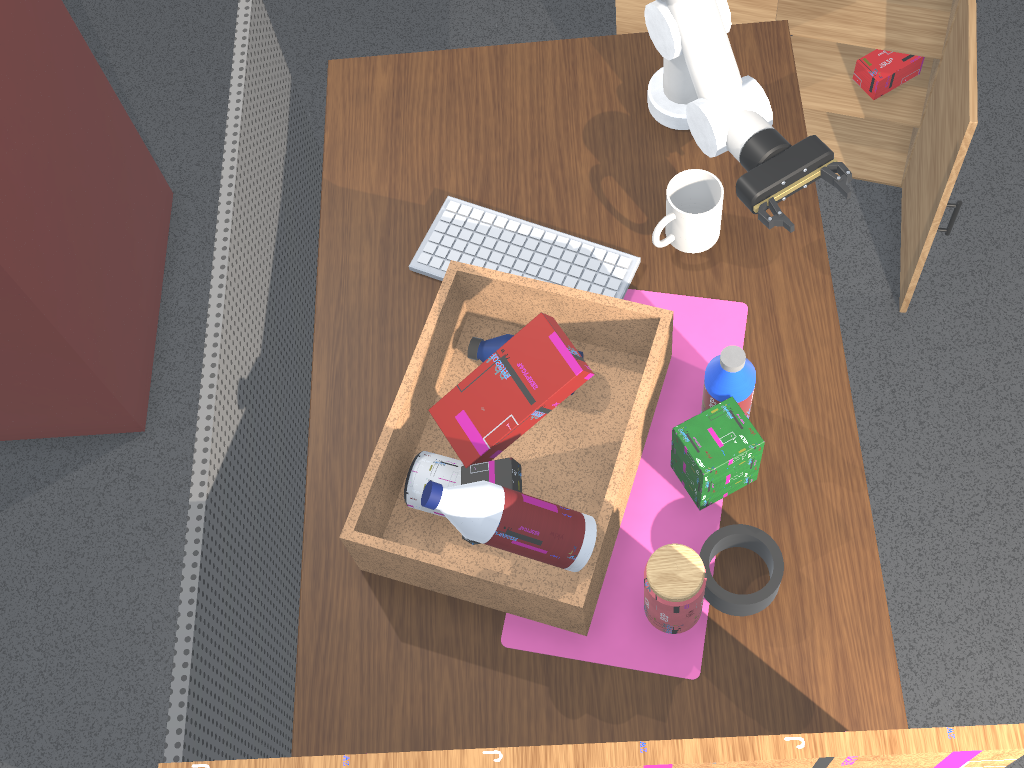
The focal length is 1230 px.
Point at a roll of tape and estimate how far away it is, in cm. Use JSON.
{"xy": [750, 542], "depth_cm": 150.3}
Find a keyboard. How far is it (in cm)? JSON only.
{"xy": [520, 250], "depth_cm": 173.7}
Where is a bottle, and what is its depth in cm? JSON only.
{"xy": [516, 522], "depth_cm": 136.7}
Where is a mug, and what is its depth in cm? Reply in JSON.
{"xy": [691, 199], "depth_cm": 173.8}
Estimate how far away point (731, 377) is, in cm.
148.0
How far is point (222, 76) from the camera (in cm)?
319.4
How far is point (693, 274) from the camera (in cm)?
171.1
